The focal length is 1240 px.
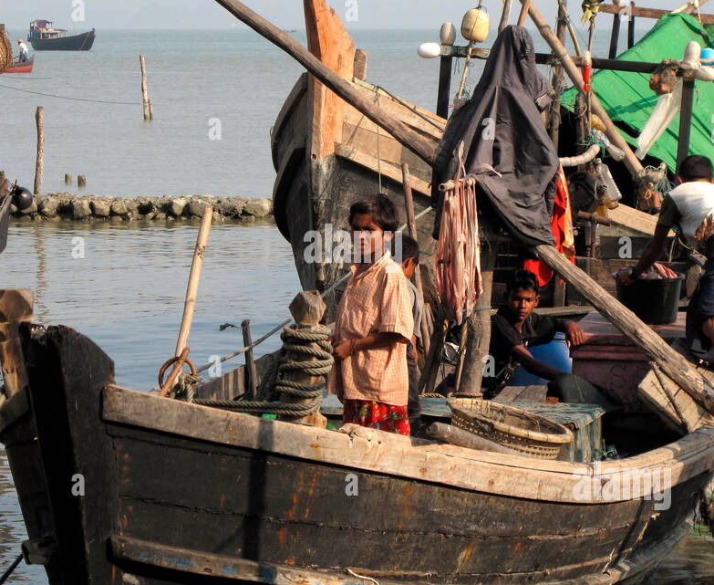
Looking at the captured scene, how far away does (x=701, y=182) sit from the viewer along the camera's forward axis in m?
7.66

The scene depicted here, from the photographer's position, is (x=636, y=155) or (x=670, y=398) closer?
(x=670, y=398)

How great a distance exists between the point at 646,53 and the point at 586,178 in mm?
2891

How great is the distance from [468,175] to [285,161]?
20.2 feet

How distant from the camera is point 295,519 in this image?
16.1 ft

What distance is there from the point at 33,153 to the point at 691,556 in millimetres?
32011

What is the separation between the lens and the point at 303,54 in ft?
21.7

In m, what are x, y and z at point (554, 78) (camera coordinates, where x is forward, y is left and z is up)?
(11.92, -1.90, 2.05)

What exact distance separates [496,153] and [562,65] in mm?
3724

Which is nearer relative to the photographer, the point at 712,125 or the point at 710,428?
the point at 710,428

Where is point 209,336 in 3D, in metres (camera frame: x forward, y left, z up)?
(15.49, 1.84, -0.55)

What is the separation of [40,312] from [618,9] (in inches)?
323

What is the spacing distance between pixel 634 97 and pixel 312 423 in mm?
8776

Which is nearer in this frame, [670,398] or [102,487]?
[102,487]

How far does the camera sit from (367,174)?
11515mm

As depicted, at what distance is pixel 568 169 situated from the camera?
11.3 m

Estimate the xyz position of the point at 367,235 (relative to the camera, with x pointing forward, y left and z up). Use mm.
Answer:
(5773, -51, 263)

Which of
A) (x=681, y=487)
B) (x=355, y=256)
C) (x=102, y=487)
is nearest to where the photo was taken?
(x=102, y=487)

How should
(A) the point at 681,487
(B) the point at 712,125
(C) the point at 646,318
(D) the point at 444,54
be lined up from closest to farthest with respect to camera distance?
(A) the point at 681,487
(C) the point at 646,318
(D) the point at 444,54
(B) the point at 712,125

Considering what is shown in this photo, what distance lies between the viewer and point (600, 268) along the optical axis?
1012cm

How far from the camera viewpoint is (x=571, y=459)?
634cm

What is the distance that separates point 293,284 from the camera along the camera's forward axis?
749 inches

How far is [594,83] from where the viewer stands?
1290cm
